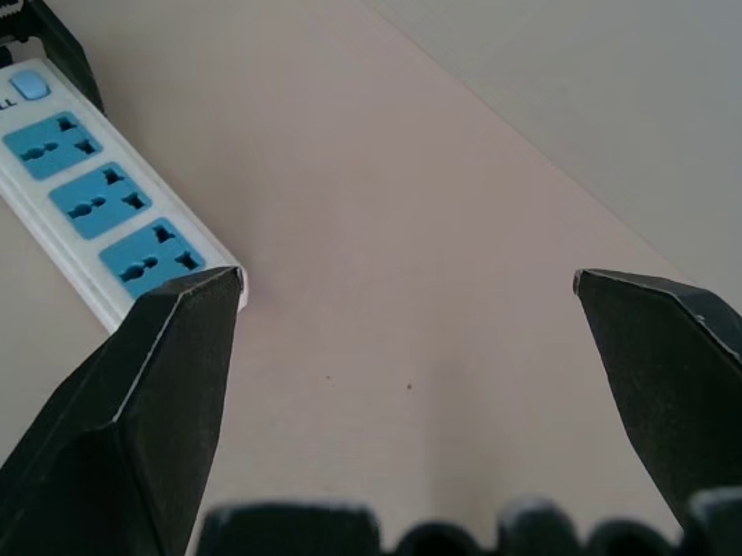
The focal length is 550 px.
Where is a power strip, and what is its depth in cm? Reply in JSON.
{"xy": [107, 219], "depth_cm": 25.2}
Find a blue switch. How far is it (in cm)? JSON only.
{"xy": [31, 83], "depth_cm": 28.1}
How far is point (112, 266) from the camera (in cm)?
24.1
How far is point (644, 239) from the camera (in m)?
0.36
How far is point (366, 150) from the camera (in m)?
0.35
